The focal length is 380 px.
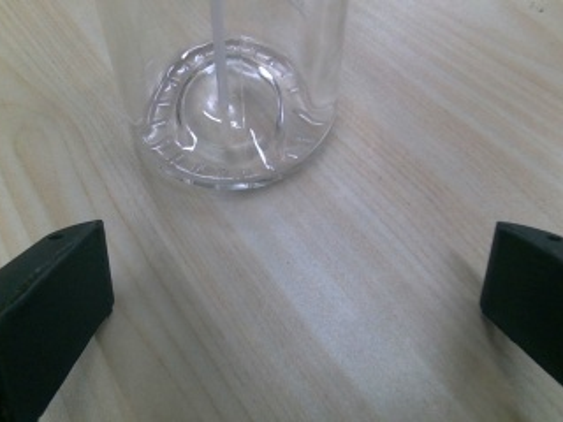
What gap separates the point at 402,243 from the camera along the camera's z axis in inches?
4.14

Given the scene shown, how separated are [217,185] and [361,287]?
4.9 cm

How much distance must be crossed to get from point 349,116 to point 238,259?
6.0cm

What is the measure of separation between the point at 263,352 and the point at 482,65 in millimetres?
123

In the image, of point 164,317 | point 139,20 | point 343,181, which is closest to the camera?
point 164,317

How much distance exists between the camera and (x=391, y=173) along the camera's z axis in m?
0.115

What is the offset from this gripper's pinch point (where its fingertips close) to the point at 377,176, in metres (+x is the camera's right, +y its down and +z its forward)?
(0.025, -0.019, 0.002)

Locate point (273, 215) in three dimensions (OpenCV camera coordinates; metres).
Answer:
(-0.002, 0.001, 0.107)

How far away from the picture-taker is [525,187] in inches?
4.55

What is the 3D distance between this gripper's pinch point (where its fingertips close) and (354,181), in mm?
25

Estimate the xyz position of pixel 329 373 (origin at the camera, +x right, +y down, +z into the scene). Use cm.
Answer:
(1.1, 3.8, 8.9)

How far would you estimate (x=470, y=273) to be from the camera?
0.335ft

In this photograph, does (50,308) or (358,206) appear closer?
(50,308)

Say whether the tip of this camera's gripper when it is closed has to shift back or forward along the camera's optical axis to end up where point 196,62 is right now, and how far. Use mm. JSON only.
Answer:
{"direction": "forward", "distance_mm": 20}

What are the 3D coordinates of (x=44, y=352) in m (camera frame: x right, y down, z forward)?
(-0.040, 0.024, 0.061)

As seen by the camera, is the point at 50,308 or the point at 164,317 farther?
the point at 164,317

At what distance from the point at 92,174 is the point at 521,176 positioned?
0.420 feet

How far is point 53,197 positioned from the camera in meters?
0.106

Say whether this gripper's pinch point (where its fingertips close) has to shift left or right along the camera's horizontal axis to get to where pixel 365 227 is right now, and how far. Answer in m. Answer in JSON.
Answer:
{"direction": "right", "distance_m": 0.020}

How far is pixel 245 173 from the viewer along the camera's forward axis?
0.112 meters

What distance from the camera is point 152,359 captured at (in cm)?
8.8

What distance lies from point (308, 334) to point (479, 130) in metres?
0.085

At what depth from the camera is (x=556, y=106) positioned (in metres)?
0.131

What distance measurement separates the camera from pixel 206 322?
9.3cm

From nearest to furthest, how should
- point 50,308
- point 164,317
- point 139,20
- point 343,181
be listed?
point 50,308 → point 164,317 → point 343,181 → point 139,20

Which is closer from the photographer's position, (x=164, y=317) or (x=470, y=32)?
(x=164, y=317)

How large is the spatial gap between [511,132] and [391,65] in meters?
0.045
